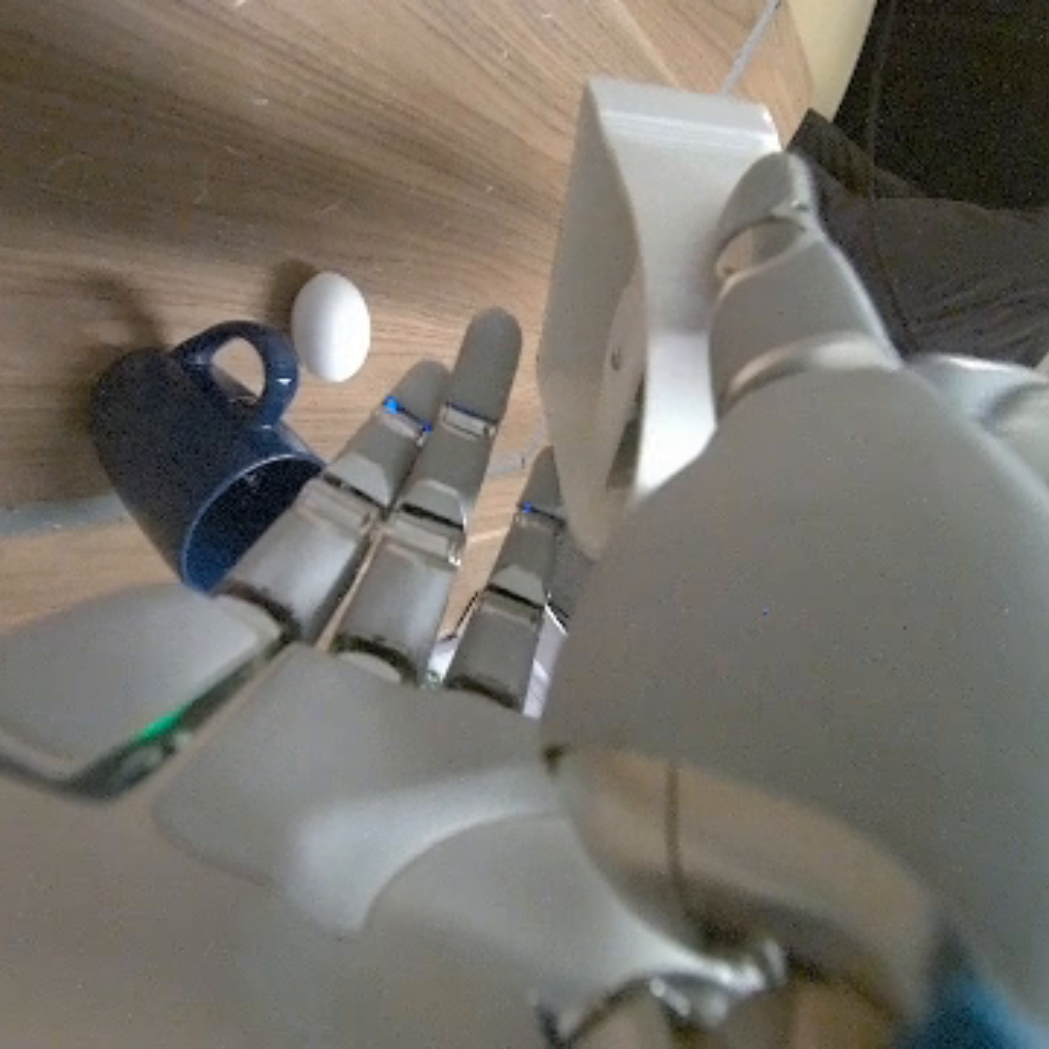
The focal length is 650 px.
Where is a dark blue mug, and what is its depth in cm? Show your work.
Pixel: (211, 464)
Endpoints: (114, 488), (292, 431)
Size in the image = √((292 - 114)² + (488 - 431)²) = 187 px
Real size ≈ 8.6 cm
Depth = focal length · real size / size in the image = 650 · 8.6 / 187 = 29.9 cm
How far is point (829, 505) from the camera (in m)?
0.063
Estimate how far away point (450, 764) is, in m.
0.065
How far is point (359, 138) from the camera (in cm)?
35.0
